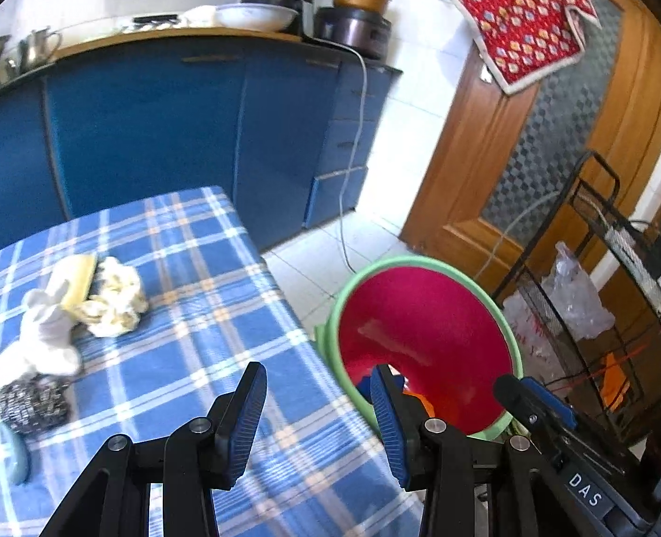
Depth comparison between the surface at (467, 364) and the surface at (216, 228): which is farther?
the surface at (467, 364)
Who is nearer to the camera, the surface at (418, 232) or the surface at (489, 338)?
the surface at (489, 338)
Camera distance of the surface at (394, 68)?
988 mm
What's the distance to the surface at (363, 413) from the camera position?
227 mm
Would you say the surface at (314, 460) sits under 80 mm away from the camera?
nope
How much distance lies between the surface at (418, 232) and the surface at (467, 364), point to point?
990 mm
